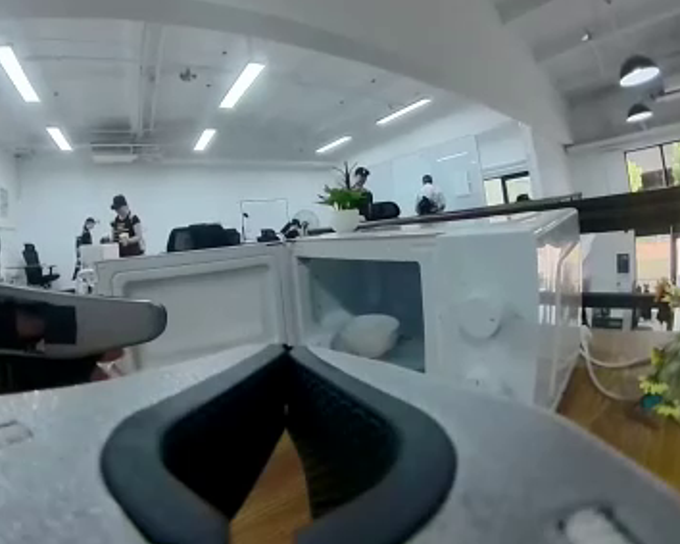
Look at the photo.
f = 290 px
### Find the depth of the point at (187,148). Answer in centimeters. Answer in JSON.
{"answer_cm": 438}

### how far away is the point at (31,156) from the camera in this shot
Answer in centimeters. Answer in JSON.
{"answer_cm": 312}

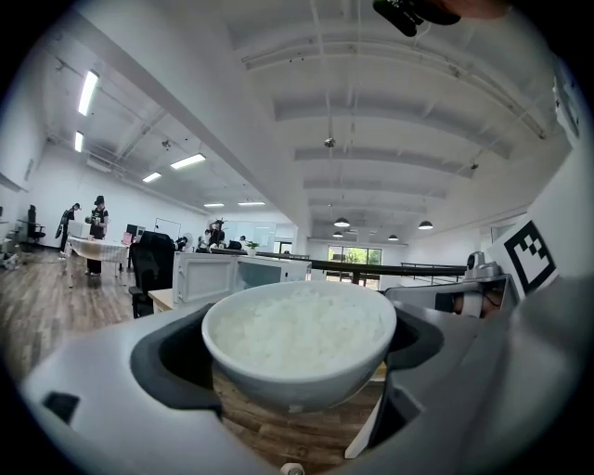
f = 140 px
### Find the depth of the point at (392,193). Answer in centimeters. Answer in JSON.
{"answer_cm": 423}

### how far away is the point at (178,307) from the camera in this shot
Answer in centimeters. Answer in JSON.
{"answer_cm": 43}

